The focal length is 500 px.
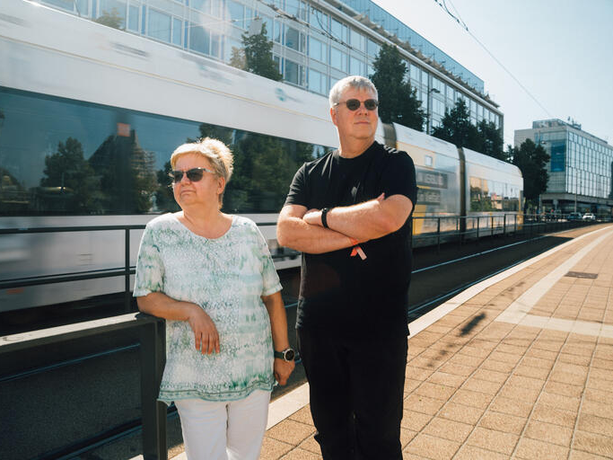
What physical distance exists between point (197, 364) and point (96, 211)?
4.27 meters

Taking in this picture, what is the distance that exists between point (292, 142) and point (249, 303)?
6.90 m

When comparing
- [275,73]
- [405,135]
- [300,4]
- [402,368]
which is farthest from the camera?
[300,4]

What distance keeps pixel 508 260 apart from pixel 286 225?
1180cm

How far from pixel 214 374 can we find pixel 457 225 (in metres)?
14.5

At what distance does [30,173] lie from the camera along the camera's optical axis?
488 centimetres

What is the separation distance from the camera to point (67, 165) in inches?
205

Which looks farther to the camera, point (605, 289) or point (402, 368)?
point (605, 289)

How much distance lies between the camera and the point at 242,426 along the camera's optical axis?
1.88 m

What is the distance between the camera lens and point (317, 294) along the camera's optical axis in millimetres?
2048

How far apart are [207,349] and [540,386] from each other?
2927 mm

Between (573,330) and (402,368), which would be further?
(573,330)

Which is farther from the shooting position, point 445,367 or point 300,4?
point 300,4

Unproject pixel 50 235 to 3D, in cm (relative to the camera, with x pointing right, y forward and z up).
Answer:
(-256, 500, -6)

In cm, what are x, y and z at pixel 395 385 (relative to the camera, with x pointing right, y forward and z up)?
(35, 199, -61)

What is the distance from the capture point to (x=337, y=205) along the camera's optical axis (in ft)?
7.03

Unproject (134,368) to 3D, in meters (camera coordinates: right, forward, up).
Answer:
(-1.52, 4.40, -1.22)

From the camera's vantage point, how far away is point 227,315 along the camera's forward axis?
5.93ft

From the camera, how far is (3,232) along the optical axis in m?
4.47

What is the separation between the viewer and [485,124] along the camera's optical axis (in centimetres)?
4065

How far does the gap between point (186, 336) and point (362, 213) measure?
2.62ft

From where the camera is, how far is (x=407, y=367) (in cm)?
404

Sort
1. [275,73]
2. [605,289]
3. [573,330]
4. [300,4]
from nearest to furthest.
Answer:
[573,330]
[605,289]
[275,73]
[300,4]
